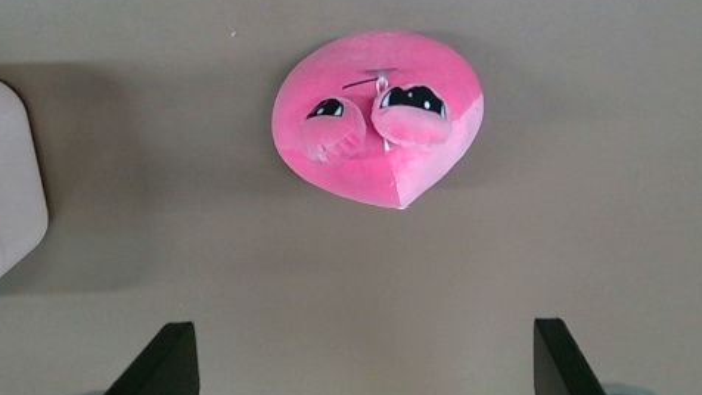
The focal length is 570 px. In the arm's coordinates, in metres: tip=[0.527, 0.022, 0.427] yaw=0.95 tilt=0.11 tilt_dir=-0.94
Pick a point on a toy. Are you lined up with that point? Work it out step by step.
Toy: pixel (379, 112)
Where the gripper would land: (397, 131)
Error right in the image: about -0.013 m
Error up in the image: about 0.012 m
Image right, in the arm's axes = (cos(yaw), sin(yaw)) = (cos(0.95), sin(0.95)) = (0.582, 0.813)
Image up, in the arm's axes = (-sin(yaw), cos(yaw)) = (-0.813, 0.582)
Move = error right * image right + error up * image up = -0.013 * (0.582, 0.813) + 0.012 * (-0.813, 0.582) = (-0.017, -0.004) m
Goal = tip + move = (0.527, 0.022) + (-0.017, -0.004) = (0.510, 0.018) m
Length of the move = sqrt((-0.017)^2 + (-0.004)^2) = 0.017 m
Lined up (within 0.02 m)? 0.017 < 0.02, so yes
